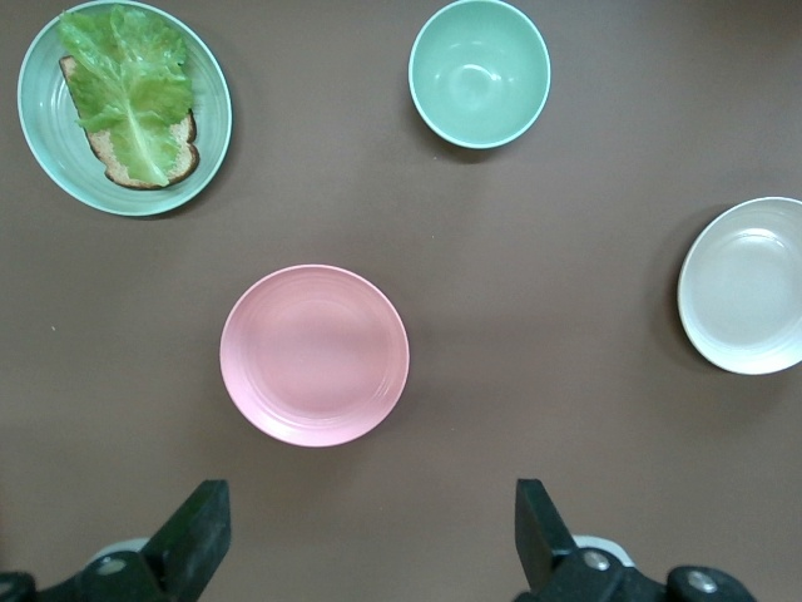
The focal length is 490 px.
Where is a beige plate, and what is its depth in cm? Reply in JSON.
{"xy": [747, 285], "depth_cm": 54.8}
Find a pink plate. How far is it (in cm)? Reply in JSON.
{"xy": [315, 356], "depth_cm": 53.7}
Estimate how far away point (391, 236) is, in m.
0.523
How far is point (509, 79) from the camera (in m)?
0.482
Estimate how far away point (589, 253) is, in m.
0.537
